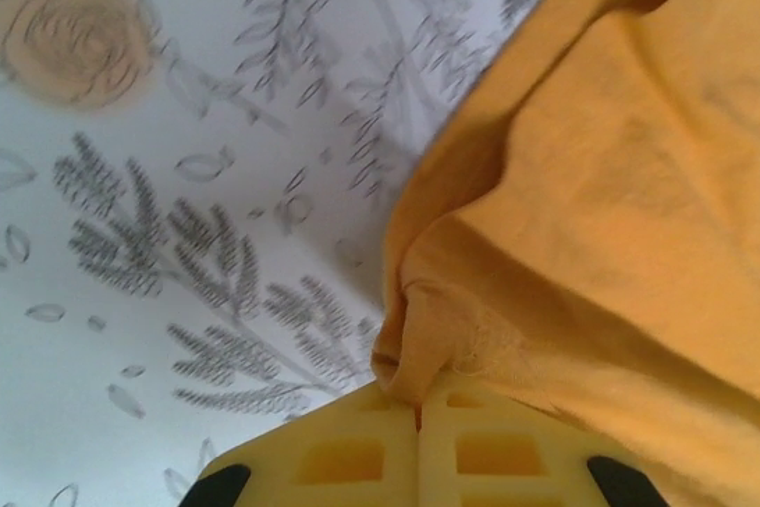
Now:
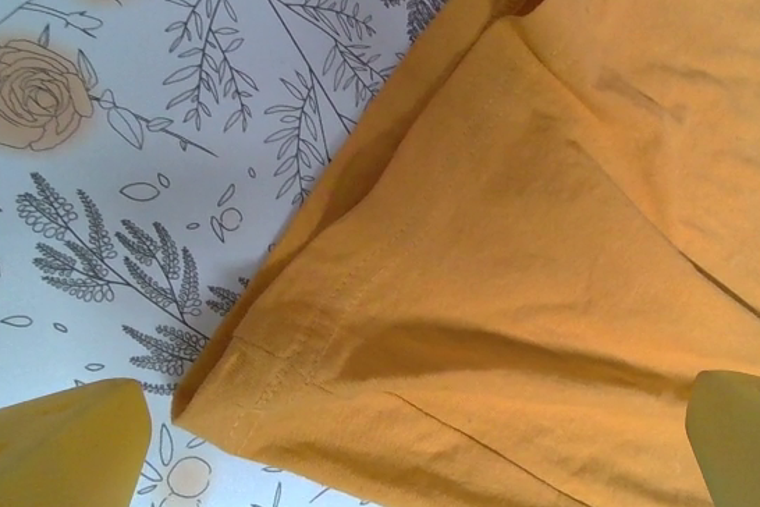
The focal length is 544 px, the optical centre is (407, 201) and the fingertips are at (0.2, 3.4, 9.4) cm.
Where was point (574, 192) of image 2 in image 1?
[664, 208]
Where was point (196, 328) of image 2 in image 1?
[251, 332]
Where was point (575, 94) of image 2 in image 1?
[670, 102]
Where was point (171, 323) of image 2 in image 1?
[224, 325]
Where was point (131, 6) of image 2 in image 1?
out of view
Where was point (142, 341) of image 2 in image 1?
[189, 344]
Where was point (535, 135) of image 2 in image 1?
[629, 144]
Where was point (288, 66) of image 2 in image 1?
[375, 35]
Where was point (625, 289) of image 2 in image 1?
[700, 311]
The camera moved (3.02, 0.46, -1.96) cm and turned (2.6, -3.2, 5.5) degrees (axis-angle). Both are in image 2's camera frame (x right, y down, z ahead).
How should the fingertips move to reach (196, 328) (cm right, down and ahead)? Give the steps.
Match in image 1: (251, 332)
Lens distortion: small
Without the rotation = (251, 332) rotated by (-2.6, 3.2, -5.5) degrees = (296, 369)
Parallax in x = 296 - 196 = 100 px
Pixels from centre = 296 - 407 = -111 px
Depth = (focal length · move right - pixels from centre · move ahead) / parallax = (544 · 3.02 - (-111) · (-1.96)) / 100 = (1642.88 - 217.56) / 100 = 1425.32 / 100 = 14.3 cm
Right of the camera = (x - centre x) · depth / focal length = (196 - 407) · 14.3 / 544 = -5.5 cm
Down from the camera = (y - centre y) · depth / focal length = (328 - 201) · 14.3 / 544 = 3.3 cm
From the fingertips = (right, down, depth) - fingertips = (-5.5, 3.3, 14.3) - (0.2, 3.4, 9.4) = (-5.7, -0.1, 4.9) cm
If I closed now, would that point be between the fingertips? no
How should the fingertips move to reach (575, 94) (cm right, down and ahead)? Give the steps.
Match in image 1: (670, 102)
Lens distortion: small
Without the rotation = (670, 102) rotated by (-2.6, 3.2, -5.5) degrees = (696, 98)
Parallax in x = 696 - 575 = 121 px
Pixels from centre = 696 - 407 = 289 px
Depth = (focal length · move right - pixels from centre · move ahead) / parallax = (544 · 3.02 - 289 · (-1.96)) / 121 = (1642.88 - (-566.44)) / 121 = 2209.32 / 121 = 18.3 cm
Right of the camera = (x - centre x) · depth / focal length = (575 - 407) · 18.3 / 544 = 5.7 cm
Down from the camera = (y - centre y) · depth / focal length = (94 - 201) · 18.3 / 544 = -3.6 cm
From the fingertips = (right, down, depth) - fingertips = (5.7, -3.6, 18.3) - (0.2, 3.4, 9.4) = (5.5, -7.0, 8.9) cm
If I closed now, would that point be between the fingertips? no
